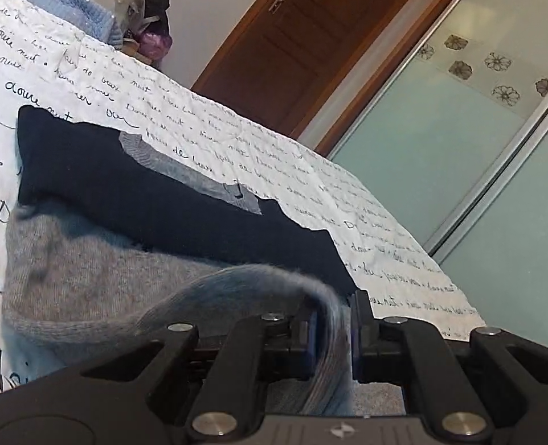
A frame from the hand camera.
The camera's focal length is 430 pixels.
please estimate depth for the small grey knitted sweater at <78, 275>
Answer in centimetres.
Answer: approximately 28.2 centimetres
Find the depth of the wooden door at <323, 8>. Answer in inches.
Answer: approximately 103.4 inches
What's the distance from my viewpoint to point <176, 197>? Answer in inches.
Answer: approximately 17.4 inches
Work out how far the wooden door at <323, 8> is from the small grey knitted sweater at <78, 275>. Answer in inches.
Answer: approximately 111.0 inches
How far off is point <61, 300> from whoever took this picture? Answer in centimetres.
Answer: approximately 25.1 centimetres
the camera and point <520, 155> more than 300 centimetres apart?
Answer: no
